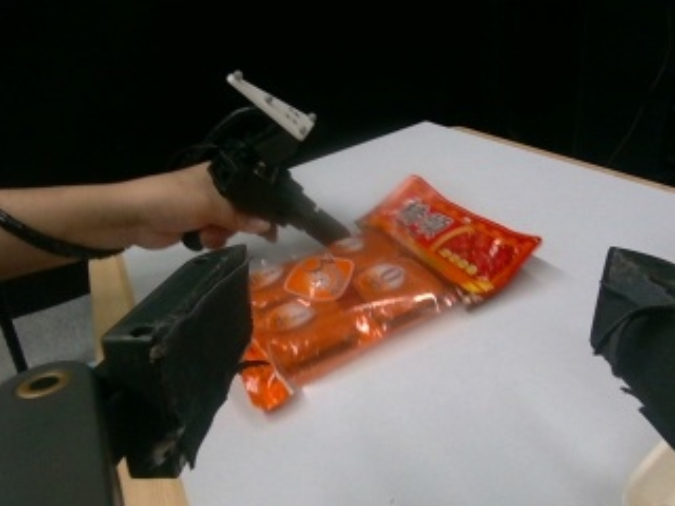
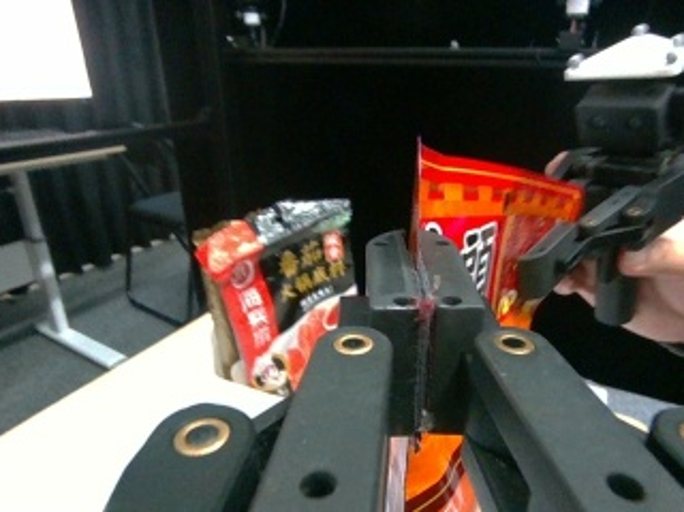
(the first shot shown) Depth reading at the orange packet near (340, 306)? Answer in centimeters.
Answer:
35.7cm
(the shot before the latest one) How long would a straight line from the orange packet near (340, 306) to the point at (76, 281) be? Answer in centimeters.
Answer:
132.2cm
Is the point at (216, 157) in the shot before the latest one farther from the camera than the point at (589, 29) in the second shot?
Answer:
no
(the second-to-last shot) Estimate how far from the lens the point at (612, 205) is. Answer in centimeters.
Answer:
43.9cm
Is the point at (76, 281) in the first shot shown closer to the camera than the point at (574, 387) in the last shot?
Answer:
no
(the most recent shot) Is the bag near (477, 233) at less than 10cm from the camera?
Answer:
no
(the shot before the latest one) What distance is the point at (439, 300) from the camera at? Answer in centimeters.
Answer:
35.6cm
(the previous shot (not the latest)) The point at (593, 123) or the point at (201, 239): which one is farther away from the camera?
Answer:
the point at (593, 123)
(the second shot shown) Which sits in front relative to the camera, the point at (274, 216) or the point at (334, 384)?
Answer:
the point at (334, 384)
